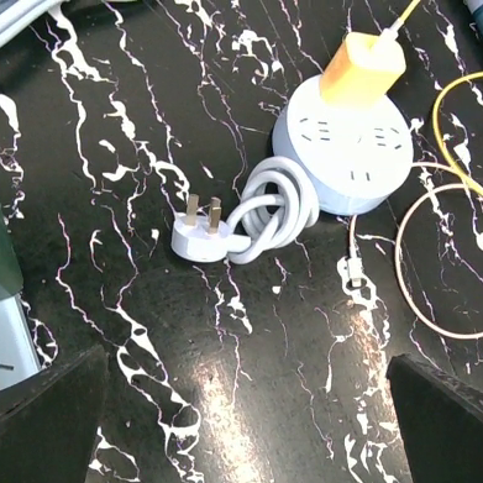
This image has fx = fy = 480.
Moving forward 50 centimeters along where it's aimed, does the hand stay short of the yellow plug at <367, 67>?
No.
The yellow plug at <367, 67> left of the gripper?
No.
